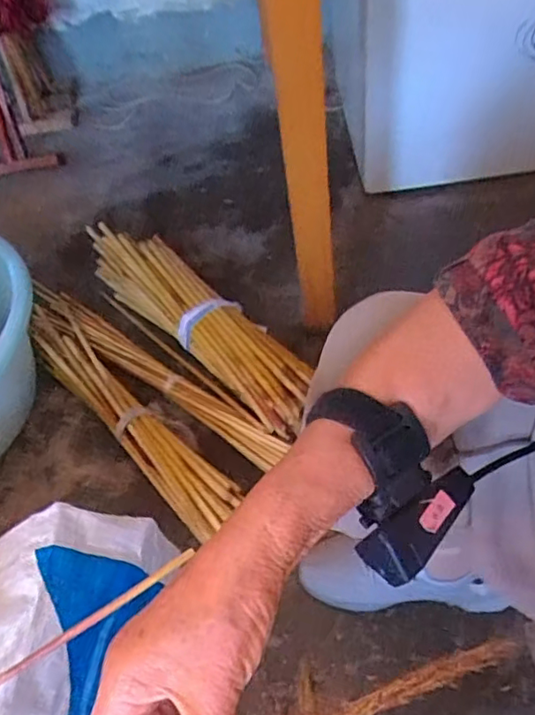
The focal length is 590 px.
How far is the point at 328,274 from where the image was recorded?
2.772 ft

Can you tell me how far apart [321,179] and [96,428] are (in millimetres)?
474

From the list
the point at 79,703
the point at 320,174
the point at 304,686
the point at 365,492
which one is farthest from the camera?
the point at 320,174

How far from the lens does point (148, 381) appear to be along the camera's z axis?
0.884 m

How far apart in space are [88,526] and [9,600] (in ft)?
0.282

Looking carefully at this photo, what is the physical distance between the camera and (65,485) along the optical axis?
82.7 cm

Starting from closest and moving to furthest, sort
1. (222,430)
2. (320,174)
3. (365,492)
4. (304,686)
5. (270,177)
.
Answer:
(365,492) → (304,686) → (320,174) → (222,430) → (270,177)

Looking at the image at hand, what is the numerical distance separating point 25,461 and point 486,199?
839mm

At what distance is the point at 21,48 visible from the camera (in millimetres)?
1297

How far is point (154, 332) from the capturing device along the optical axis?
37.51 inches

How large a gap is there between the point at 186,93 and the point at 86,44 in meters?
0.294

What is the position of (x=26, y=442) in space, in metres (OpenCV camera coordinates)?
(-0.361, 0.127, 0.874)

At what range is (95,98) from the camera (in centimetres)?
133.9

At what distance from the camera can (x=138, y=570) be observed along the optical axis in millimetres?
518

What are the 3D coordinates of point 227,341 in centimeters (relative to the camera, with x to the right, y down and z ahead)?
(-5.8, -2.2, 84.5)

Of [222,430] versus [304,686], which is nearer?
[304,686]

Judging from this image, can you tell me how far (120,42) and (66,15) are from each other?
13.0cm

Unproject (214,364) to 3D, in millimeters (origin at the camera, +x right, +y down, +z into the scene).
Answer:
(-77, 11, 854)

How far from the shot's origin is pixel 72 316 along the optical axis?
96.1cm

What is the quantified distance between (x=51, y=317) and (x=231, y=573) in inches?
31.95

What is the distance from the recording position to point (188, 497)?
2.395ft

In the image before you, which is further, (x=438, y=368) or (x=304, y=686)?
(x=304, y=686)

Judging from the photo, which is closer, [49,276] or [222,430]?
[222,430]
